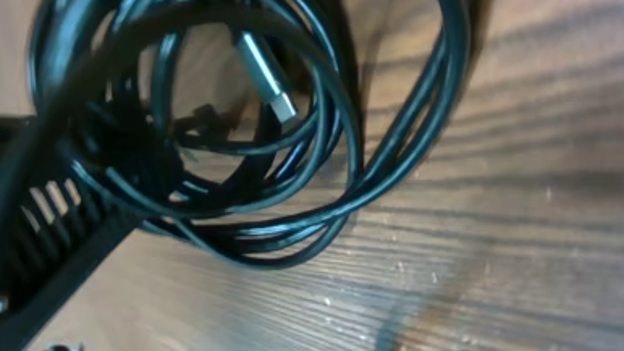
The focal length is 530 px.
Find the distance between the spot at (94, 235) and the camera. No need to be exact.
6 in or so.

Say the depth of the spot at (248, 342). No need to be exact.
Close to 12 in.

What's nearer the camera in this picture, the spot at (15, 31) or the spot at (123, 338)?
The spot at (15, 31), by the look of it.

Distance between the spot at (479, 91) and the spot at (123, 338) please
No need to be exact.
I'd say 27 in.

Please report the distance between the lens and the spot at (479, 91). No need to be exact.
Close to 5 in.

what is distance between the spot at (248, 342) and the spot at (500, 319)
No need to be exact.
approx 7 in

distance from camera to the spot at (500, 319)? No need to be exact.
The spot at (500, 319) sits about 5 in away.

